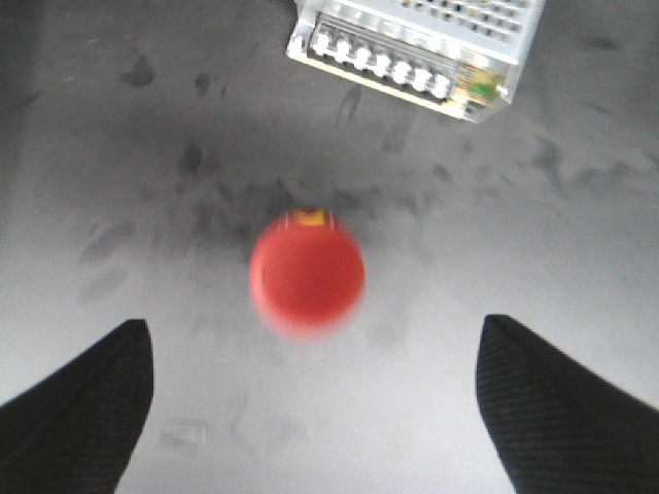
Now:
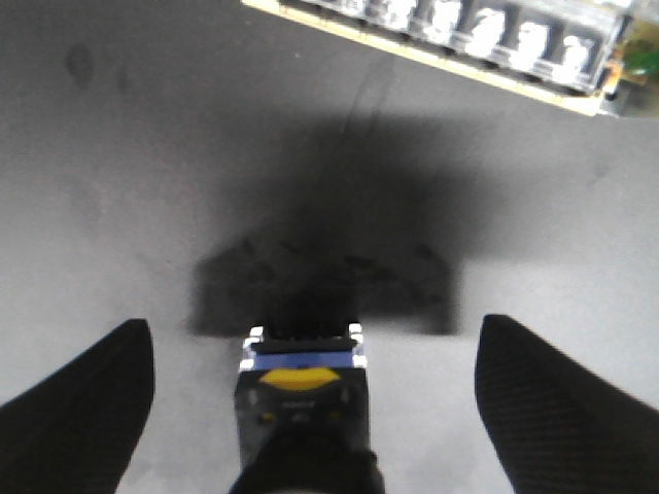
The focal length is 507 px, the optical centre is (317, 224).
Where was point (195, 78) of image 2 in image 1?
[260, 93]
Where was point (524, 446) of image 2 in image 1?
on the gripper
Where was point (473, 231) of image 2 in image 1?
[402, 179]
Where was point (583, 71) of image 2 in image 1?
[445, 89]
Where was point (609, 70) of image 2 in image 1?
[456, 89]
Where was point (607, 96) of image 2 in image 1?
[466, 110]
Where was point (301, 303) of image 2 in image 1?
hidden
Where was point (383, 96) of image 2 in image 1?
[355, 106]
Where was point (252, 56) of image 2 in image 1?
[290, 83]
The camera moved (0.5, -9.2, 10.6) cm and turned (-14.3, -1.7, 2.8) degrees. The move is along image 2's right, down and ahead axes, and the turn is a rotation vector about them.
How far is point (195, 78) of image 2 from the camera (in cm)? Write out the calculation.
In image 1: (260, 93)
Lens distortion: small
Without the rotation = (260, 93) rotated by (14.3, 1.7, -2.8) degrees = (260, -51)
Shift in y = -51 - 78 = -129 px
Pixels from centre = -51 - 224 = -275 px
Depth = (focal length * move down - pixels from centre * move ahead) / shift = (507 * (-9.2) - (-275) * 10.6) / (-129) = (-4664.4 - (-2915)) / (-129) = -1749.4 / (-129) = 13.6 cm
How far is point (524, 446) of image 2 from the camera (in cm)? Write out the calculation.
In image 1: it moves with the camera, so can't triangulate
Depth ≈ 10.0 cm
